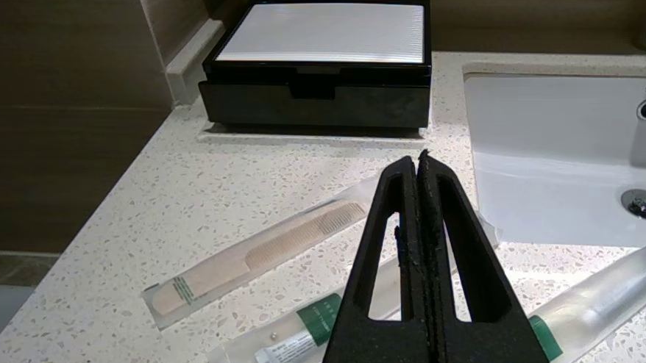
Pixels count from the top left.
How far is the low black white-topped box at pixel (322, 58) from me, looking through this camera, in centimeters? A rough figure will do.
approx. 45 centimeters

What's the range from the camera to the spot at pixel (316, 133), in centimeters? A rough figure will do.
approx. 48 centimeters

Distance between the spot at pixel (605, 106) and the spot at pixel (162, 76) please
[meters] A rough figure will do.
approx. 0.52 meters

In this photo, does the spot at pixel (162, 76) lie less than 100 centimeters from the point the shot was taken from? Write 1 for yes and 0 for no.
1

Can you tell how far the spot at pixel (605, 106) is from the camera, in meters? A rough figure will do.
approx. 0.57 meters

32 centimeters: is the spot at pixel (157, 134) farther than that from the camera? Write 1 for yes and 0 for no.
1

